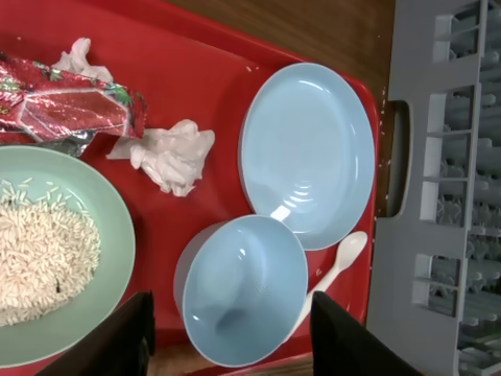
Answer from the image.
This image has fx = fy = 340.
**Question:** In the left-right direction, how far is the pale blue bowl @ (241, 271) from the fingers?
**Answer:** 0.7 cm to the right

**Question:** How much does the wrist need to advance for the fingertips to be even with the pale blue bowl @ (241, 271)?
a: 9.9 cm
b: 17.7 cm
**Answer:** b

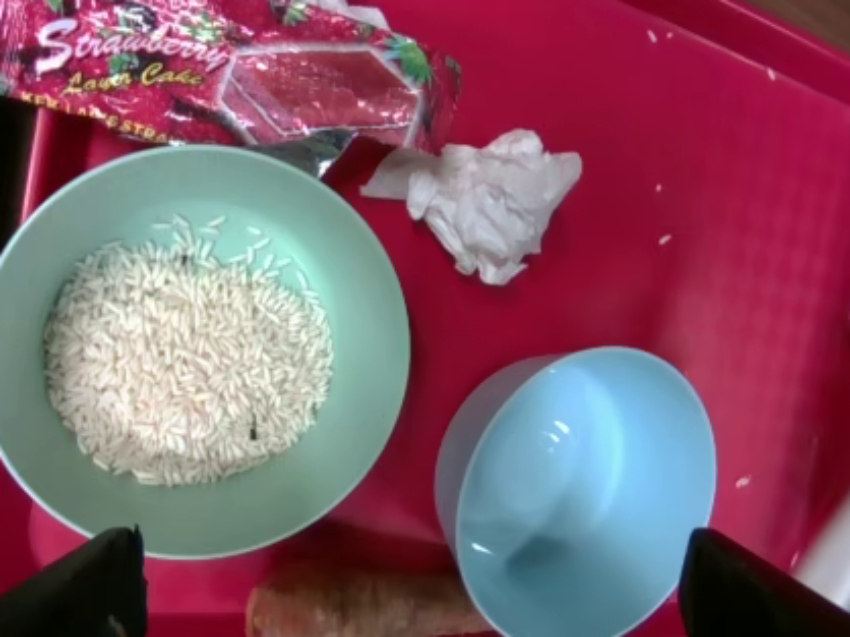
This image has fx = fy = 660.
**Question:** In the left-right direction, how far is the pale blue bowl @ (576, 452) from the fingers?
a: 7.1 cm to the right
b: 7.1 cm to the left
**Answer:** a

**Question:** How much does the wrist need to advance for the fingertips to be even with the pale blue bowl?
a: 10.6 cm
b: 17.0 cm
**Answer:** b

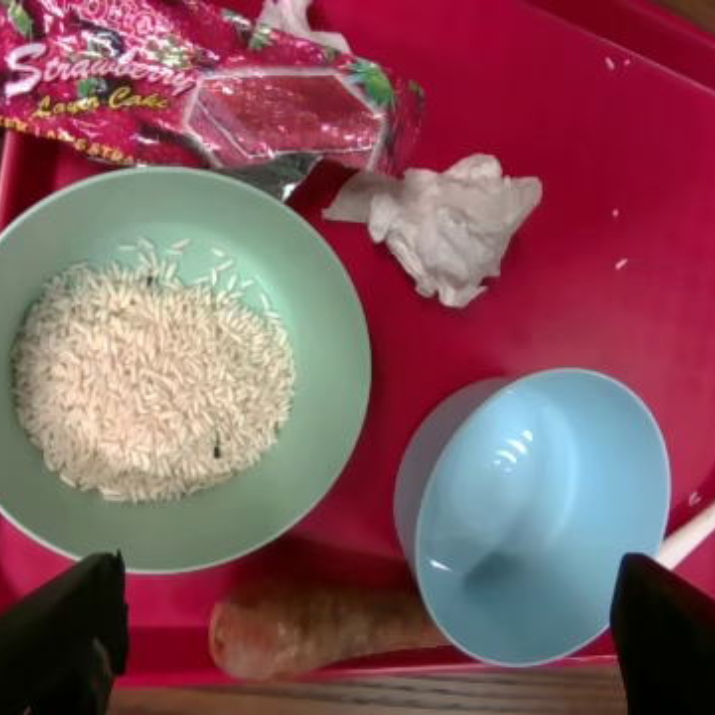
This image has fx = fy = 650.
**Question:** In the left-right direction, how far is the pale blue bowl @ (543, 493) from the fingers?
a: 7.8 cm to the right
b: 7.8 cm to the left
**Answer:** a

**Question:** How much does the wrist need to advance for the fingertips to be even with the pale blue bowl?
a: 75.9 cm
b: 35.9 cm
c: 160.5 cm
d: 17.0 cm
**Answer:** d

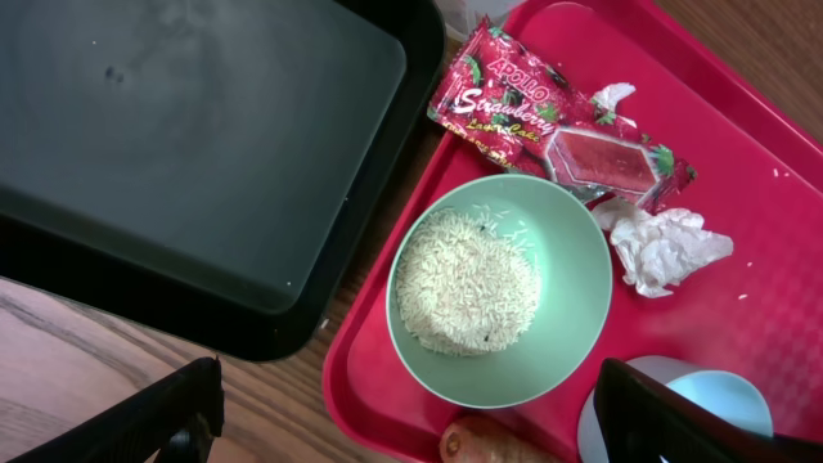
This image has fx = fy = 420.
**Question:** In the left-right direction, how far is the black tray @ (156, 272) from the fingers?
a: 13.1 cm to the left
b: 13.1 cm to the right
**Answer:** a

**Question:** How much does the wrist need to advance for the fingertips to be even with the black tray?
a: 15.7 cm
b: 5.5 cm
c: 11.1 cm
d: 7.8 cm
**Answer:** c

